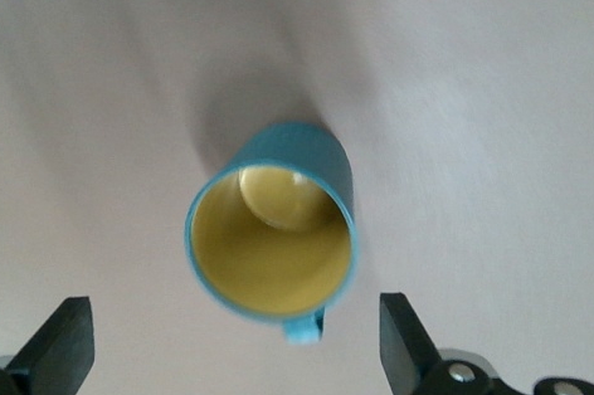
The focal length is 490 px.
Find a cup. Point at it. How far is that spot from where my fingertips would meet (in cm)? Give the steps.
Where the fingertips would meet: pixel (236, 302), depth ≈ 16.4 cm
Cup: pixel (269, 230), depth ≈ 29.8 cm
Forward = object depth - fingertip depth = 29.8 - 16.4 = 13.4 cm
Right of the fingertips ≈ 1.2 cm
Down from the fingertips ≈ 0.5 cm
Straight-line distance = √(forward² + right² + down²) = √(13.4² + 1.2² + 0.5²) = 13.5 cm
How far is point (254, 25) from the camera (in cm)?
29.1
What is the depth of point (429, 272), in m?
0.303
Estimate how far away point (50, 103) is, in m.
0.326
